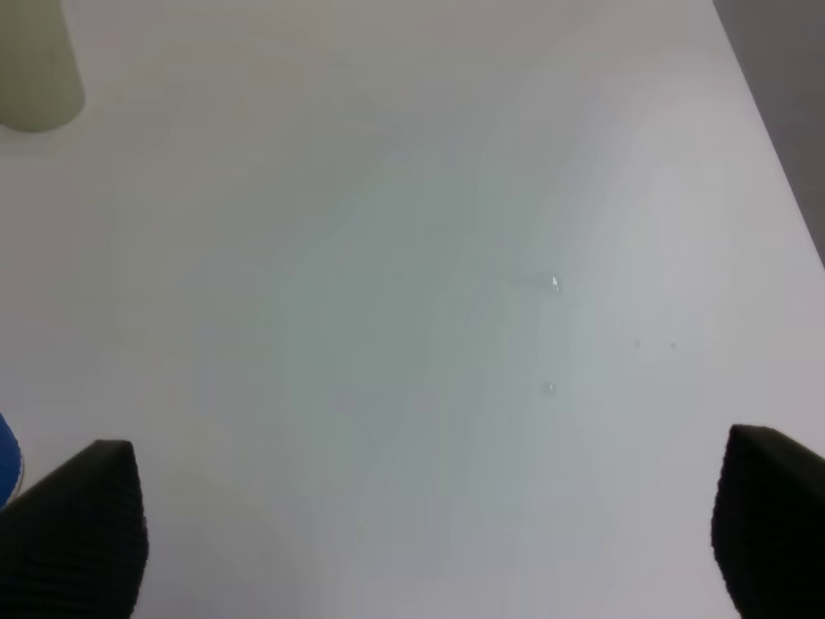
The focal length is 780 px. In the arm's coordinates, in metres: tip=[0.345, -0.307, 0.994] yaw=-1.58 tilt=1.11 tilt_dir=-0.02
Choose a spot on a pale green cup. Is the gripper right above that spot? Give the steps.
Pale green cup: pixel (38, 71)
Spot straight below the gripper: below the image
Error right in the image: about -0.197 m
Error up in the image: about 0.333 m
Image right, in the arm's axes = (cos(yaw), sin(yaw)) = (cos(-1.58), sin(-1.58)) = (-0.009, -1.000)
Image up, in the arm's axes = (-sin(yaw), cos(yaw)) = (1.000, -0.009)
Move = error right * image right + error up * image up = -0.197 * (-0.009, -1.000) + 0.333 * (1.000, -0.009) = (0.335, 0.194) m
New position = tip + move = (0.345, -0.307) + (0.335, 0.194) = (0.680, -0.113) m
Distance to move = sqrt(0.335^2 + 0.194^2) = 0.387 m
Lined up (within 0.02 m)? 0.387 >= 0.02, so no
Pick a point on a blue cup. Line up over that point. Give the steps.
Blue cup: pixel (7, 466)
Spot straight below the gripper: below the image
Error right in the image: about -0.156 m
Error up in the image: about 0.112 m
Image right, in the arm's axes = (cos(yaw), sin(yaw)) = (cos(-1.58), sin(-1.58)) = (-0.009, -1.000)
Image up, in the arm's axes = (-sin(yaw), cos(yaw)) = (1.000, -0.009)
Move = error right * image right + error up * image up = -0.156 * (-0.009, -1.000) + 0.112 * (1.000, -0.009) = (0.113, 0.155) m
New position = tip + move = (0.345, -0.307) + (0.113, 0.155) = (0.458, -0.152) m
Distance to move = sqrt(0.113^2 + 0.155^2) = 0.192 m
Lined up already (within 0.02 m)? 0.192 >= 0.02, so no
